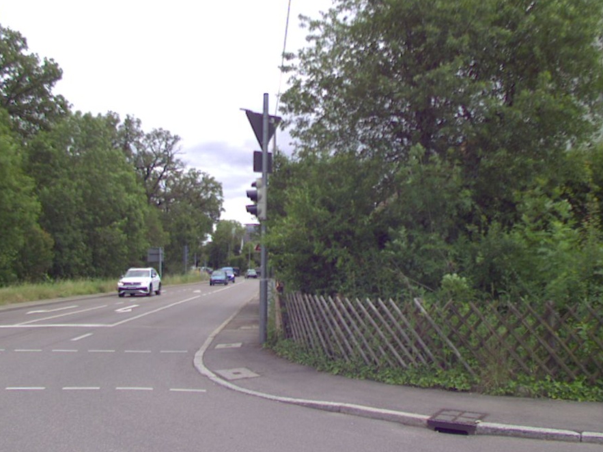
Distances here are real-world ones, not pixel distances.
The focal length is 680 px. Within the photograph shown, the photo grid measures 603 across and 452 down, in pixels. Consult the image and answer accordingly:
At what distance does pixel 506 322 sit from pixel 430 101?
4.00 meters

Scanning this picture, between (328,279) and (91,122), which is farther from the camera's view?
(91,122)

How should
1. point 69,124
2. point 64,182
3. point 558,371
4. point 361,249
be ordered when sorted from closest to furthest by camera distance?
1. point 558,371
2. point 361,249
3. point 64,182
4. point 69,124

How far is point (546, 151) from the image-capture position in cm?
1143

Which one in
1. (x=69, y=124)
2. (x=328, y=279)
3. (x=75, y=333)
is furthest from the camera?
(x=69, y=124)

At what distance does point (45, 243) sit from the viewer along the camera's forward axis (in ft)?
142

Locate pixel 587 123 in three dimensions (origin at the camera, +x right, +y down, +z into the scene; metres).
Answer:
(4.59, -1.59, 11.34)

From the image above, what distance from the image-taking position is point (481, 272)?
1029 centimetres

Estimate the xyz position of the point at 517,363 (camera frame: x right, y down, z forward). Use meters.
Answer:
(2.64, 1.65, 8.50)

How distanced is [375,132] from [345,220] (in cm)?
267

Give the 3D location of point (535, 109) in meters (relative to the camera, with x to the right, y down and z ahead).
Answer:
(3.79, -1.83, 11.37)

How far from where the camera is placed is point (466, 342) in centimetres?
869

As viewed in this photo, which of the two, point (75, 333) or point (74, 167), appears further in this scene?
point (74, 167)

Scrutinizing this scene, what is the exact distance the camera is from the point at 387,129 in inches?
534

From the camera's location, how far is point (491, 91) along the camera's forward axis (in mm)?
10666

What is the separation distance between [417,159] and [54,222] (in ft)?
141

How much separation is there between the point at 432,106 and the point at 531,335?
4432mm

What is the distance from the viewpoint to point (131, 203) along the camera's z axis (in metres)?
59.4

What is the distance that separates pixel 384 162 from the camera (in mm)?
11130

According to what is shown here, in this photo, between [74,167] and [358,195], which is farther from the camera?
[74,167]

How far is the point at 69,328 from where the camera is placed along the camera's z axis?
1774 cm

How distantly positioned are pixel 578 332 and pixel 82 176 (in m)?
48.6

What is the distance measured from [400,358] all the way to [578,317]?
90.4 inches
